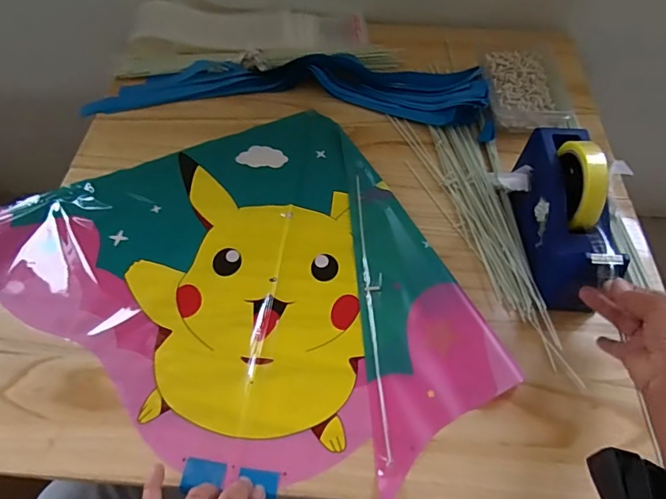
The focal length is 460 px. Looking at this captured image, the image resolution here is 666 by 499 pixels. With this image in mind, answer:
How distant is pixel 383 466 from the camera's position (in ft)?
1.43

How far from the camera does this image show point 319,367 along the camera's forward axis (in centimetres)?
49.4

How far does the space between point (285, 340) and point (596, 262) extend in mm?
328

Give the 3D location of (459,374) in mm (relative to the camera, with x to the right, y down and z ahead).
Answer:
(131, 130, 479)

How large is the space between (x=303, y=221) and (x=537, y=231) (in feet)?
0.93

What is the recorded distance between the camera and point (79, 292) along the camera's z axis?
21.39 inches

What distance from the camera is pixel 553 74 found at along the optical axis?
714 millimetres

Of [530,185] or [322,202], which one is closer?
[530,185]

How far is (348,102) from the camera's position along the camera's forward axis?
71.9cm

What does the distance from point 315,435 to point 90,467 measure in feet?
0.71

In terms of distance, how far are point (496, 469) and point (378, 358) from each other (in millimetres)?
152

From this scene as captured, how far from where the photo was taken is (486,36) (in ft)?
2.62

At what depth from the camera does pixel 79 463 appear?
446 millimetres

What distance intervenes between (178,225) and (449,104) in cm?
42.5

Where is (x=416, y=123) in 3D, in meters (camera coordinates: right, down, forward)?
(0.125, -0.188, 0.690)

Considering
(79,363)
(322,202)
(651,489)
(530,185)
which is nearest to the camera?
(651,489)

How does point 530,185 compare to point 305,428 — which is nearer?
point 305,428

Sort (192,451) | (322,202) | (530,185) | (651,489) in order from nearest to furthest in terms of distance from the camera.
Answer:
(651,489)
(192,451)
(530,185)
(322,202)

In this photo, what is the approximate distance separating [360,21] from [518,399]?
0.68 m

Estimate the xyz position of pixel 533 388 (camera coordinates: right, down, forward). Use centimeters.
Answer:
(21.0, 14.5, 48.3)

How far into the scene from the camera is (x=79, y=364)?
49.4 cm

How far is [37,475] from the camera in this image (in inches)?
17.35

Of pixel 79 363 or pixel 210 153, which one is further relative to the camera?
pixel 210 153
